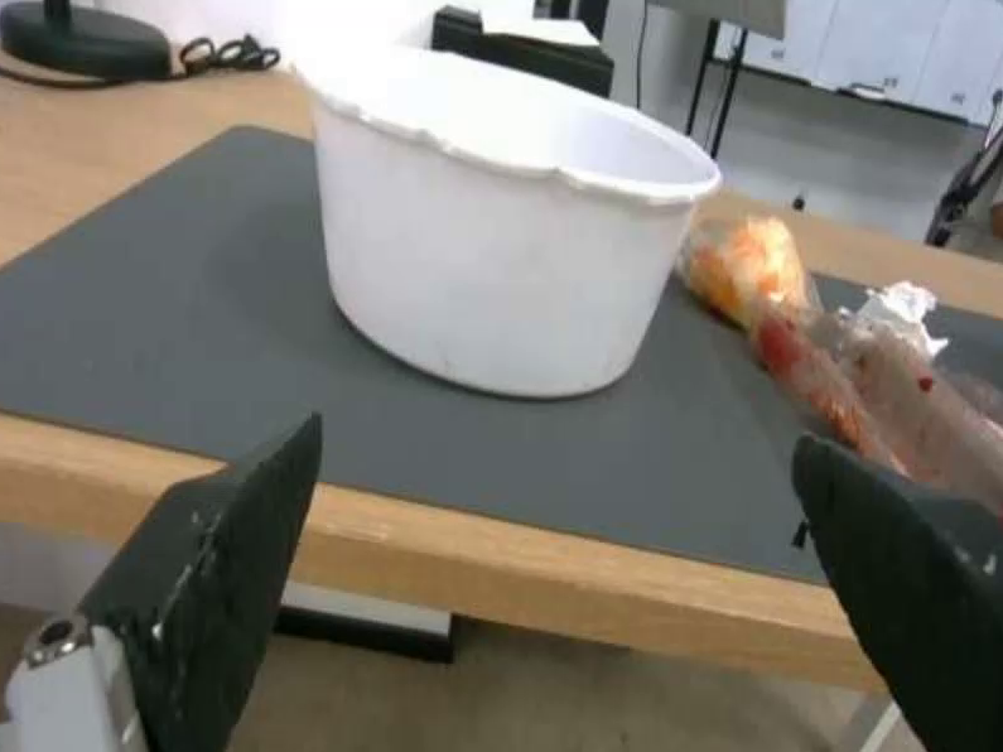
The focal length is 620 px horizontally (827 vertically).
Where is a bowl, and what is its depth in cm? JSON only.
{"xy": [496, 251], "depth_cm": 27.5}
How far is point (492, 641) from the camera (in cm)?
131.2
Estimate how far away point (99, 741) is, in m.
0.07
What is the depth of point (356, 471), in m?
0.26
